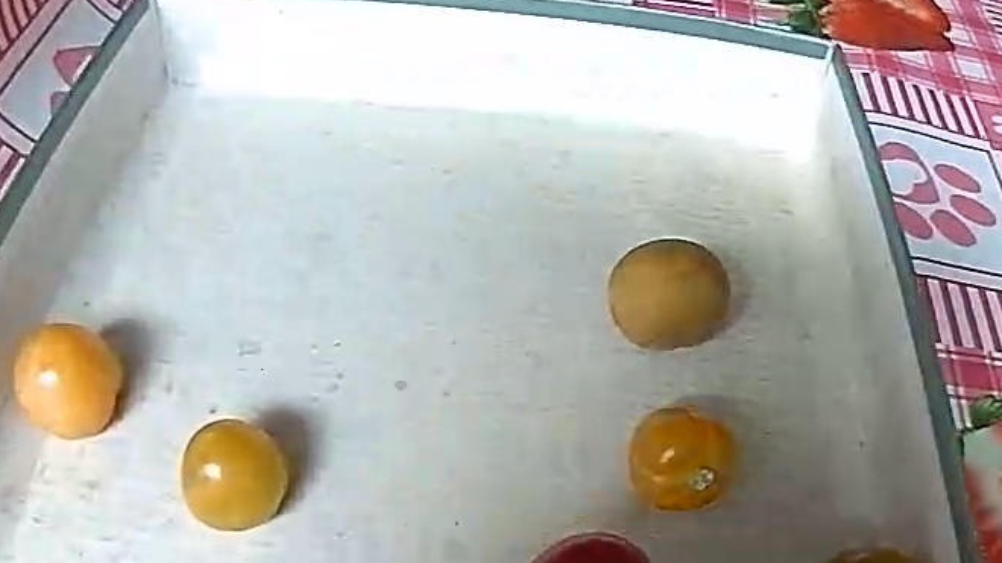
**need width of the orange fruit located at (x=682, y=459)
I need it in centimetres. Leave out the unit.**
2.2

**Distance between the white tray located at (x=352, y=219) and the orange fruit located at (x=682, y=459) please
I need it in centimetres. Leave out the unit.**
11.1

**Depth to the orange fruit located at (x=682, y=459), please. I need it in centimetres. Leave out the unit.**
18.3

